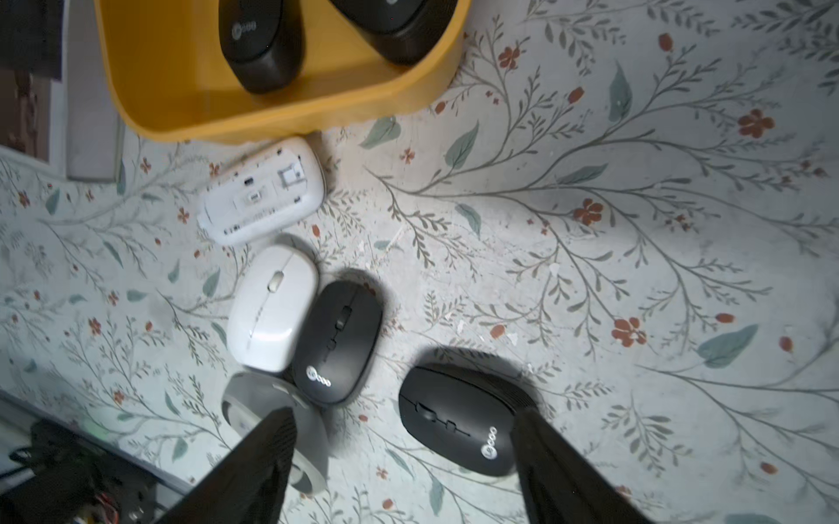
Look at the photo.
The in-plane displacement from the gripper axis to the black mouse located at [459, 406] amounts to 3 cm right and 8 cm down.
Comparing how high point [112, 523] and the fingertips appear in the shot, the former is lower.
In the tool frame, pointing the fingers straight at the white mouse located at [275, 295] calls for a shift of 10 cm left and 4 cm down.
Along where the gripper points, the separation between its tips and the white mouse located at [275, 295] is 13 cm.
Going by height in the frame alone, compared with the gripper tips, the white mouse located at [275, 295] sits higher.
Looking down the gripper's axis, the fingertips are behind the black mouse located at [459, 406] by 7 cm.
